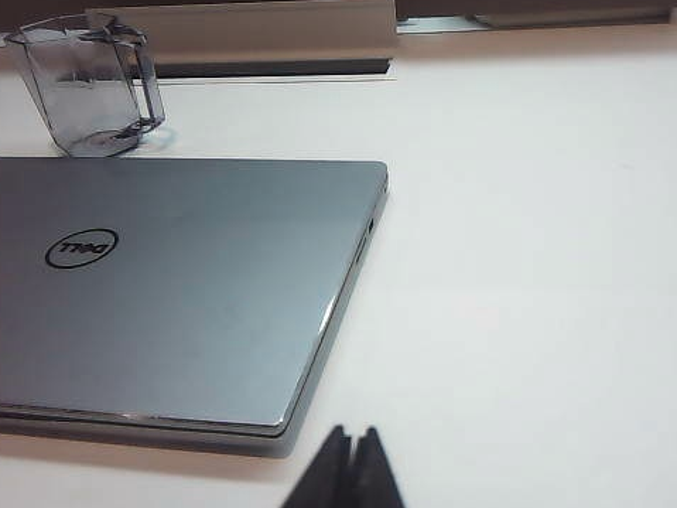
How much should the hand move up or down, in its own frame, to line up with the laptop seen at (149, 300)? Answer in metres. Down: 0.138 metres
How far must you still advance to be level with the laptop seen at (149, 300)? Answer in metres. About 0.196 metres
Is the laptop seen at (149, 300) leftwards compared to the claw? Yes
